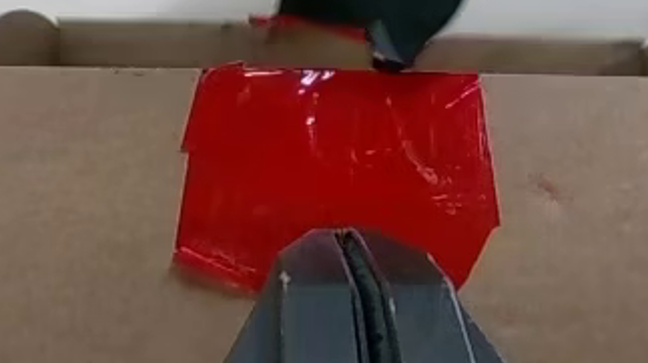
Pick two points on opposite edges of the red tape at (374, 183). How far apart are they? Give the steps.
True span ≈ 4.5 cm
Edge pixels: (185, 177), (494, 188)
Span in the image = √((494 - 185)² + (188 - 177)²) = 309 px
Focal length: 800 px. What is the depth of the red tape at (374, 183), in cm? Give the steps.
Depth = focal length × true span / span in the image = 800 × 4.5 / 309 = 11.7 cm
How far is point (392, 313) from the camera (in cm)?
7.2
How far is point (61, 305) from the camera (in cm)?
10.6
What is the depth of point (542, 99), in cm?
12.8
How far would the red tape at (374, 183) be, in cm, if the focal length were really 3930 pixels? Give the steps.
Depth = focal length × true span / span in the image = 3930 × 4.5 / 309 = 57.2 cm
